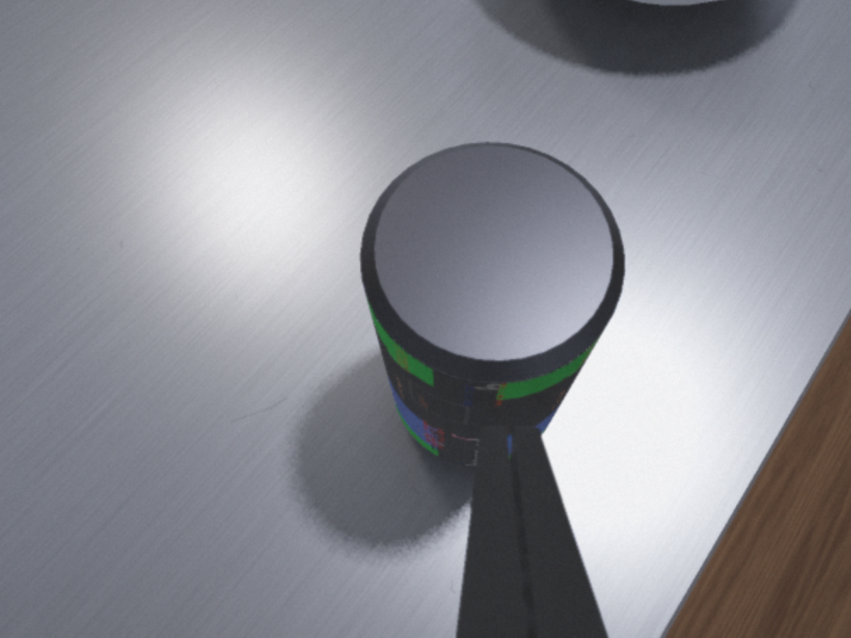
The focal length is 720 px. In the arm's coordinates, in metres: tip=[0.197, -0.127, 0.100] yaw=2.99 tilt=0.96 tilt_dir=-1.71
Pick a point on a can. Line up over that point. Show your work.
Can: pixel (488, 289)
Going straight down, the gripper lands at: (474, 528)
Offset right in the picture ≈ -0.002 m
Offset up in the picture ≈ 0.043 m
Picture right, in the arm's axes = (cos(yaw), sin(yaw)) = (cos(2.99), sin(2.99)) = (-0.989, 0.151)
Picture up, in the arm's axes = (-sin(yaw), cos(yaw)) = (-0.151, -0.989)
Move = offset right * picture right + offset up * picture up = -0.002 * (-0.989, 0.151) + 0.043 * (-0.151, -0.989) = (-0.005, -0.043) m
Target = tip + move = (0.197, -0.127) + (-0.005, -0.043) = (0.192, -0.170) m
Length of the move = sqrt((-0.005)^2 + (-0.043)^2) = 0.043 m
Lined up before moving (within 0.02 m)? 0.043 >= 0.02, so no
